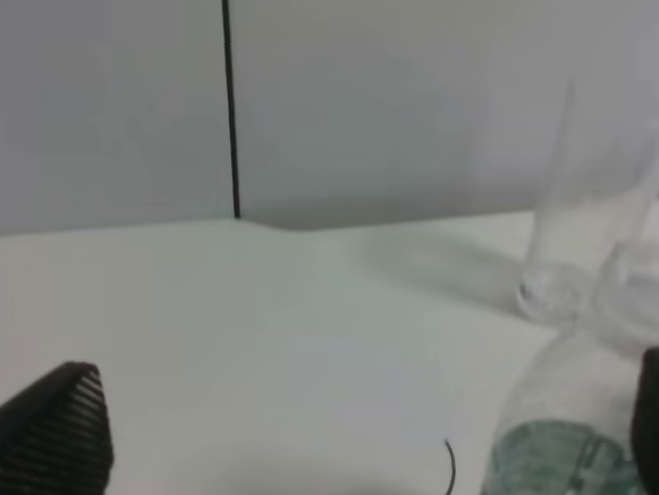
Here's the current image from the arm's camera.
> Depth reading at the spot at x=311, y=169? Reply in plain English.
It's 535 millimeters away.
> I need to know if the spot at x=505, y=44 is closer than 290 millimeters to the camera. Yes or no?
no
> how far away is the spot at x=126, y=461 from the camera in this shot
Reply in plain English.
Close to 322 millimeters.
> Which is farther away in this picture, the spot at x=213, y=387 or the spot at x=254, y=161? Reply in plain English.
The spot at x=254, y=161 is further.
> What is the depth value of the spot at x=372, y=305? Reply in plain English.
Close to 433 millimeters.
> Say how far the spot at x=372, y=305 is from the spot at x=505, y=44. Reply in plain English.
That's roughly 230 millimeters.
